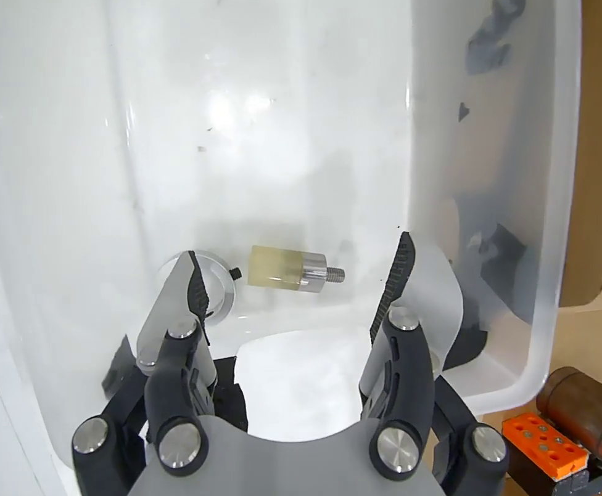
Depth to the orange holed block at (542, 437), please.
23.3 cm
Compute the depth of the surface at (166, 148) in camera coordinates.
17.4 cm
The surface at (125, 245) and the surface at (530, 483): how much farther off is the second one?
5.0 cm
